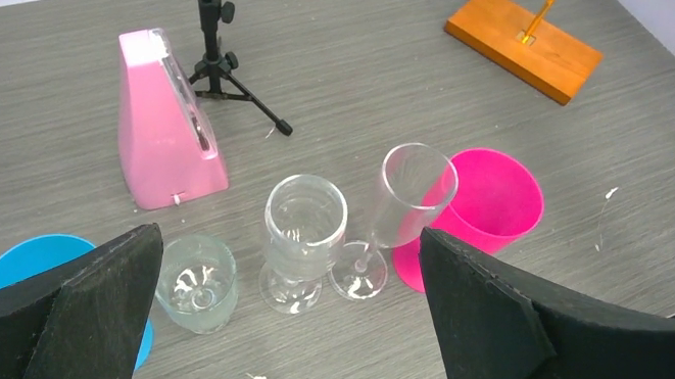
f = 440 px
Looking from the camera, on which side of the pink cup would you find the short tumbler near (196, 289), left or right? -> left
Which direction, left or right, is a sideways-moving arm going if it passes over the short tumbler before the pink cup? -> right
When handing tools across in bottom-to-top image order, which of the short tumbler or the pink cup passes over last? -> the pink cup
